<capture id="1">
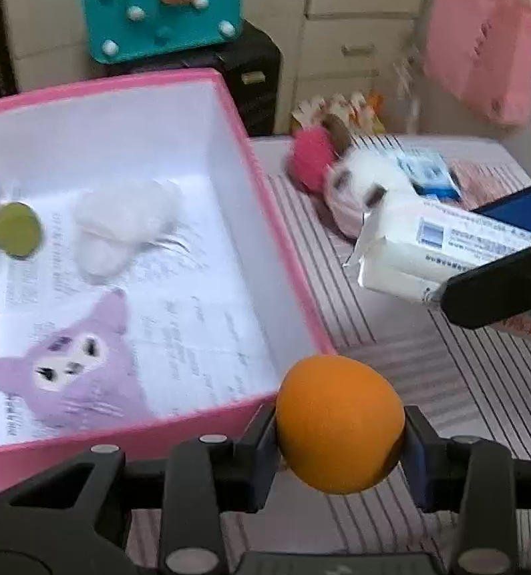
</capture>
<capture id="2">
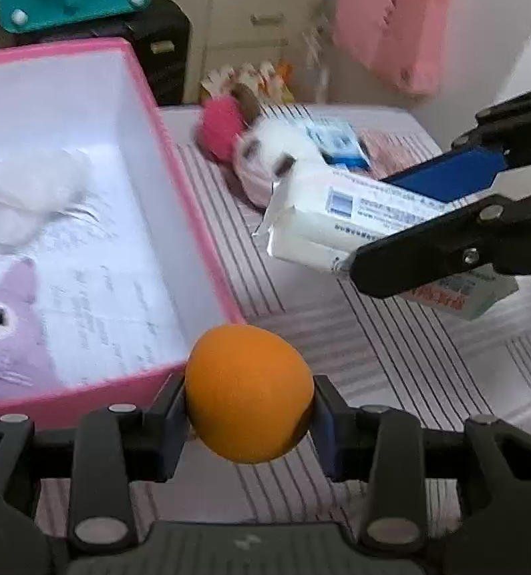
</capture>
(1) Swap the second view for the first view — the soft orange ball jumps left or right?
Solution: right
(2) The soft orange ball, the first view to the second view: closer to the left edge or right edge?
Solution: left edge
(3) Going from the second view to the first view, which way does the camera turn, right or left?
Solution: left
